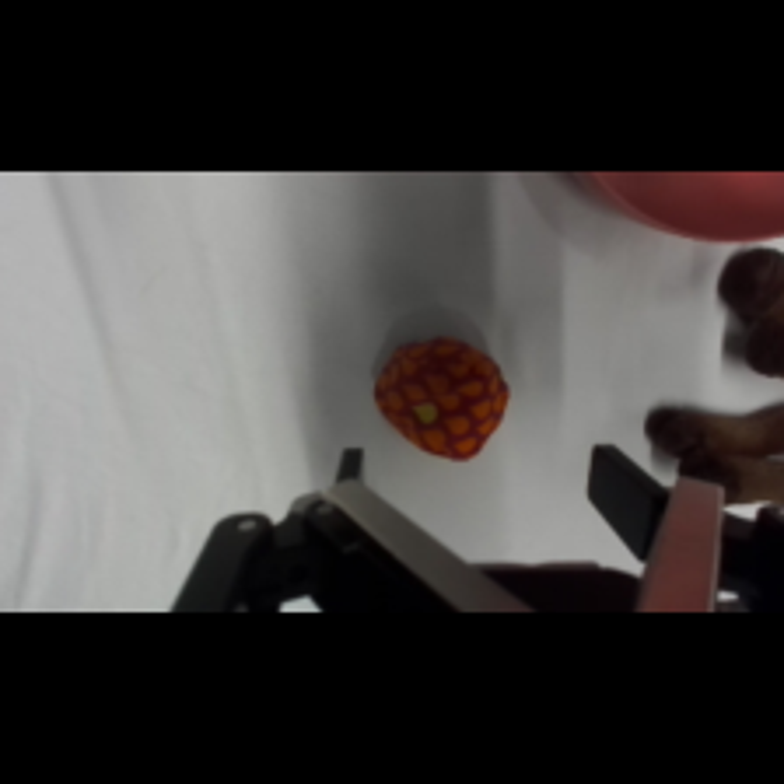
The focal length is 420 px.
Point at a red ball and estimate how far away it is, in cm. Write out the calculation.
Pixel: (442, 397)
Opposite edges: (387, 361), (495, 426)
Size in pixels = √((495 - 387)² + (426 - 361)²) = 126 px
Real size ≈ 6.8 cm
Depth = focal length · real size / size in pixels = 420 · 6.8 / 126 = 22.7 cm
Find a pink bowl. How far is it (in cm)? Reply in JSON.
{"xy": [691, 197], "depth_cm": 21.7}
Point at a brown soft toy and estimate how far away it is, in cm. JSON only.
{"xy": [754, 299], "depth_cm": 23.1}
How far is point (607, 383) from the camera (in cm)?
26.0
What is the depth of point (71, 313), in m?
0.241
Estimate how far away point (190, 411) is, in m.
0.260
